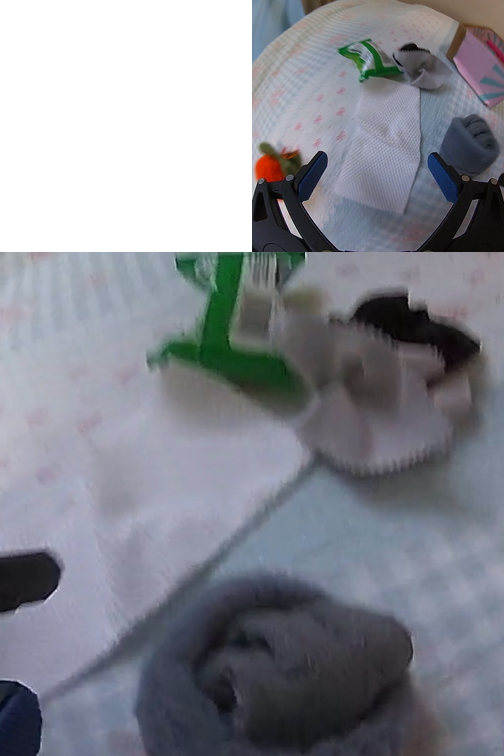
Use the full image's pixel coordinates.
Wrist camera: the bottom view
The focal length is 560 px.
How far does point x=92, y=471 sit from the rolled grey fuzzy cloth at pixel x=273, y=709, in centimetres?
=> 17.7 cm
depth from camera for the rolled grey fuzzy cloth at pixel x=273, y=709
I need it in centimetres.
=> 14.1 cm
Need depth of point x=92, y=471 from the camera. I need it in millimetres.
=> 278 mm
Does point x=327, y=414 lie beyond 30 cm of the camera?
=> no
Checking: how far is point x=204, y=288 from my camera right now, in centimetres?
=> 31.3 cm
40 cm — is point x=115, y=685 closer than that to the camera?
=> yes
